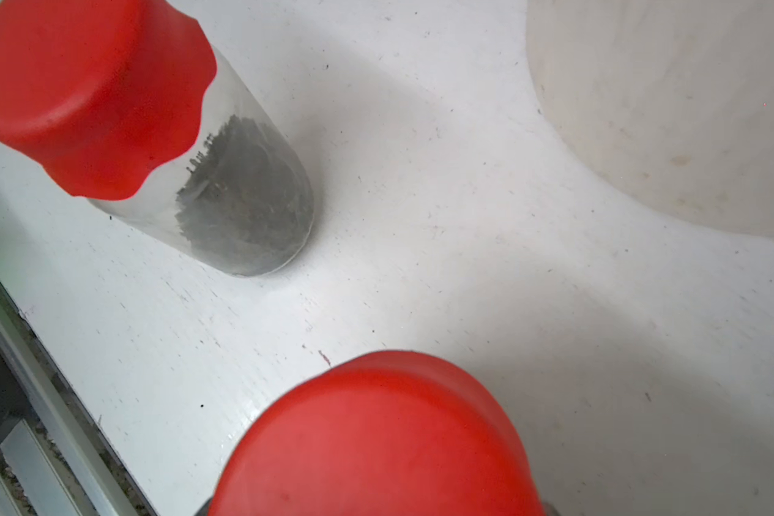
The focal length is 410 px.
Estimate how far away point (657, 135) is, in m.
0.15
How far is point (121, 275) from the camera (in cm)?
25.8
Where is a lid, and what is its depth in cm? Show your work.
Location: (90, 79)
Endpoints: (21, 151), (165, 2)
Apparent span = √((165 − 21)² + (151 − 2)²) = 207 px
Real span ≈ 5.8 cm
Depth = focal length × real span / apparent span = 410 × 5.8 / 207 = 11.5 cm
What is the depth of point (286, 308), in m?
0.23
